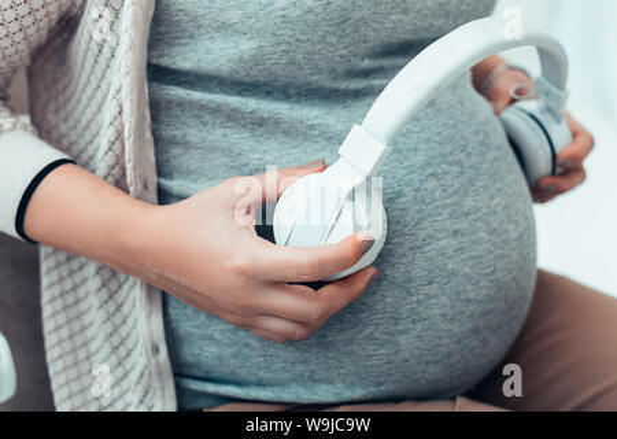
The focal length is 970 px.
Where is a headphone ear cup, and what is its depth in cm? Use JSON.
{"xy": [528, 143], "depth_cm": 73.2}
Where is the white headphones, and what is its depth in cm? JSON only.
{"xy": [395, 109], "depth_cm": 52.3}
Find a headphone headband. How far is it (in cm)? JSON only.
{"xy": [458, 63], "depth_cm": 52.5}
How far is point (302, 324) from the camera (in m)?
0.58
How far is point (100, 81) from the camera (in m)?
0.63
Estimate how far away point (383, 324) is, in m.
0.63
